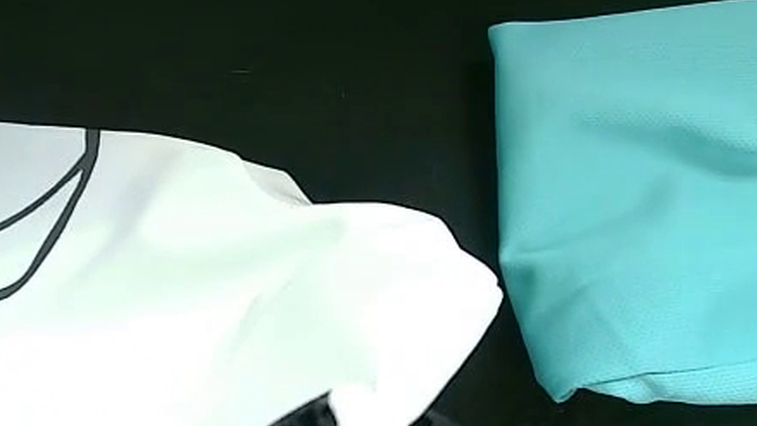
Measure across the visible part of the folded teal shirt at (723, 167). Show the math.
Actual size ≈ 13.6 cm
Edges: (723, 2), (723, 404)
Apparent size = 404 - 2 = 402 px
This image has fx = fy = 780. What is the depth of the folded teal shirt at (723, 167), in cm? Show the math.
Depth = focal length * actual size / apparent size = 780 * 13.6 / 402 = 26.4 cm
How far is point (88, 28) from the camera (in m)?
0.286
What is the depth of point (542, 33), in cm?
26.7
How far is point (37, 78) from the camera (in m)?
0.282
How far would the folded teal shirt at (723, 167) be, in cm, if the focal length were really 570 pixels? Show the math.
Depth = focal length * actual size / apparent size = 570 * 13.6 / 402 = 19.3 cm
